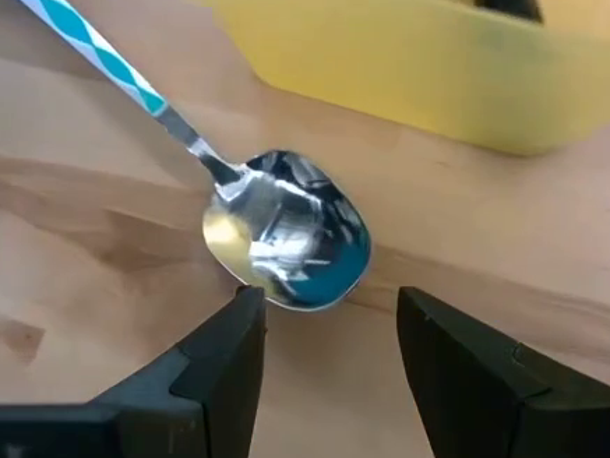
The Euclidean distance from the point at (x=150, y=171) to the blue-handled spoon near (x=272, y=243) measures 2.4 inches.
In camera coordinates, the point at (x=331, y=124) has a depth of 6.2 inches.
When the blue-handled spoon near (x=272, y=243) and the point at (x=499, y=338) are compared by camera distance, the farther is the blue-handled spoon near (x=272, y=243).
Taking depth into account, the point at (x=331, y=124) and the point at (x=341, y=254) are 2.0 inches apart.
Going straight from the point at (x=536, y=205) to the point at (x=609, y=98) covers 1.9 inches.
